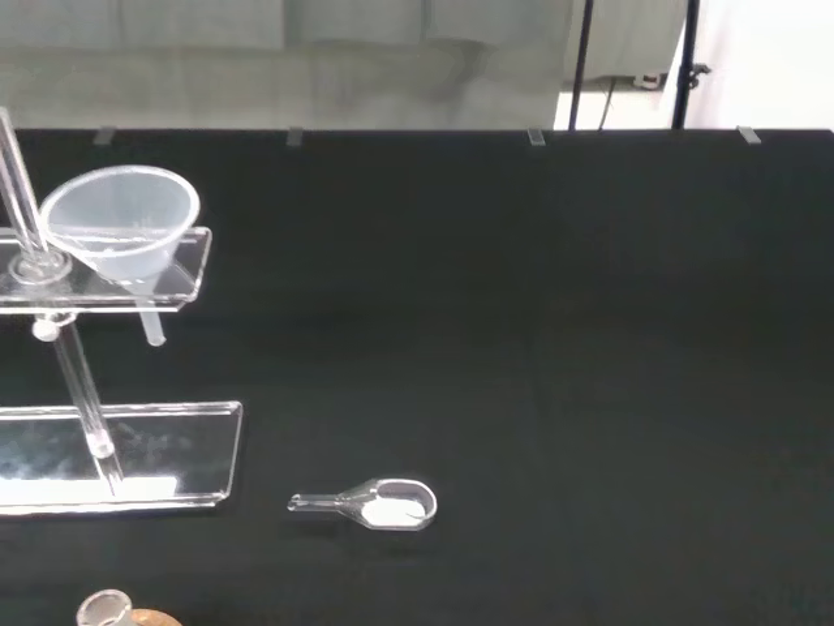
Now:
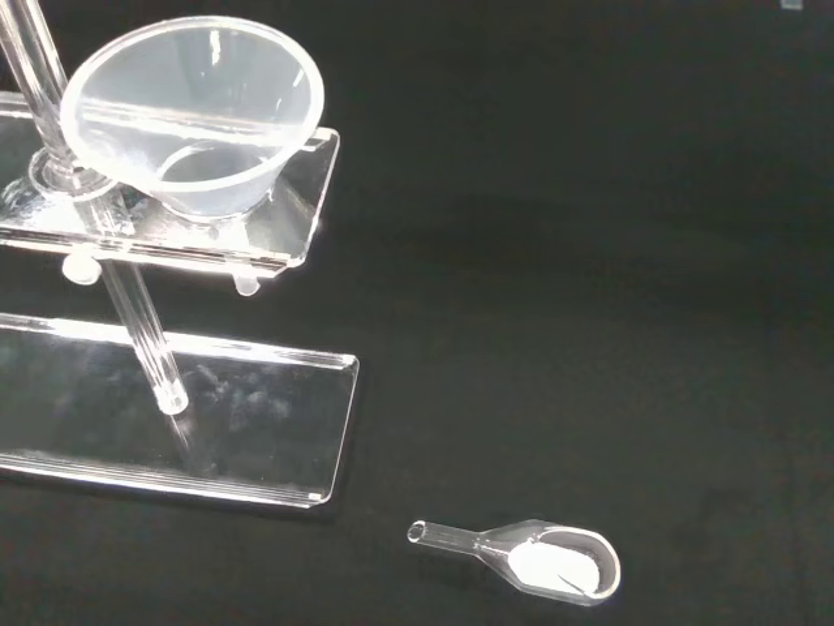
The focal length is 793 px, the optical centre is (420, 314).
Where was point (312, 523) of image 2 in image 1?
[217, 516]
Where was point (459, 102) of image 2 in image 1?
[300, 227]
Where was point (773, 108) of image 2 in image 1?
[525, 210]
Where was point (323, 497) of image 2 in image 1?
[224, 494]
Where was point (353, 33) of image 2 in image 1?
[215, 187]
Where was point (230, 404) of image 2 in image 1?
[146, 446]
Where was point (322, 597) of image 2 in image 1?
[229, 558]
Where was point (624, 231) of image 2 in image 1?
[428, 299]
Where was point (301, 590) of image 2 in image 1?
[214, 556]
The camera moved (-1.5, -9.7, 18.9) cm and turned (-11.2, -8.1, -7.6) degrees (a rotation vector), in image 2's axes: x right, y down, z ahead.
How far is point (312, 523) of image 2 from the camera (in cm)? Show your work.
Same point in image 1: (217, 516)
Lens distortion: small
With the camera's turn undone = (217, 516) rotated by (11.2, 8.1, 7.6) degrees = (323, 334)
Parallax in y = 334 - 523 = -189 px
Pixels from centre = 334 - 314 = 20 px
Depth = (focal length × move down - pixels from centre × move ahead) / parallax = (793 × (-9.7) - 20 × 18.9) / (-189) = (-7692.1 - 378) / (-189) = -8070.1 / (-189) = 42.7 cm
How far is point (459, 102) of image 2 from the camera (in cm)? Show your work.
Same point in image 1: (300, 227)
Lens distortion: small
With the camera's turn undone = (300, 227) rotated by (11.2, 8.1, 7.6) degrees = (434, 58)
Parallax in y = 58 - 102 = -44 px
Pixels from centre = 58 - 314 = -256 px
Depth = (focal length × move down - pixels from centre × move ahead) / parallax = (793 × (-9.7) - (-256) × 18.9) / (-44) = (-7692.1 - (-4838.4)) / (-44) = -2853.7 / (-44) = 64.9 cm
